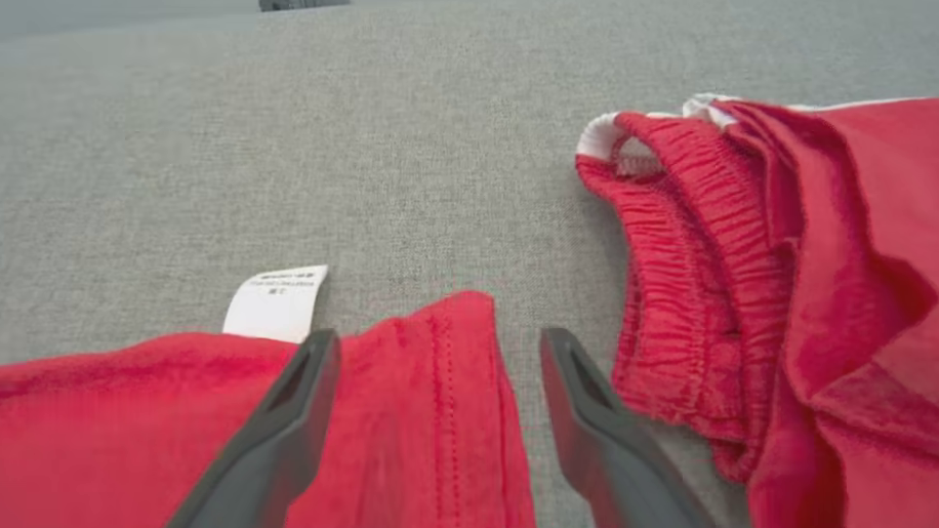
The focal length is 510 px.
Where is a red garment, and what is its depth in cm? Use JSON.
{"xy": [851, 325], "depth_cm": 10.6}
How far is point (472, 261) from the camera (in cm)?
17.6
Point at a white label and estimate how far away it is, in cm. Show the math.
Location: (272, 307)
Edge pixels: (235, 294), (314, 304)
Apparent span = √((314 - 235)² + (304 - 294)²) = 80 px
True span ≈ 2.6 cm
Depth = focal length · true span / apparent span = 510 · 2.6 / 80 = 16.6 cm
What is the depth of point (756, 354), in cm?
12.0
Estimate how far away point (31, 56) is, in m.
0.28
